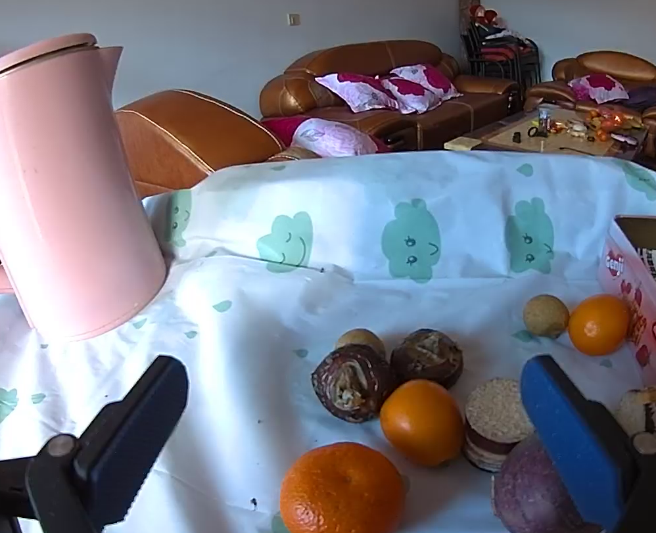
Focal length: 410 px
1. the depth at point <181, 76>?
Its depth is about 2097 mm.
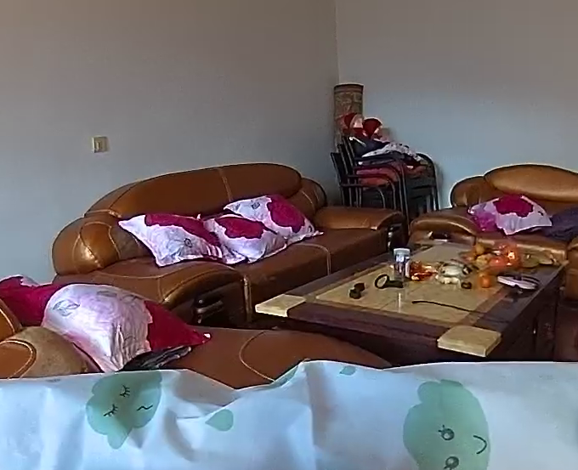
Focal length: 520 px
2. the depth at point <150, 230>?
Its depth is about 2473 mm.
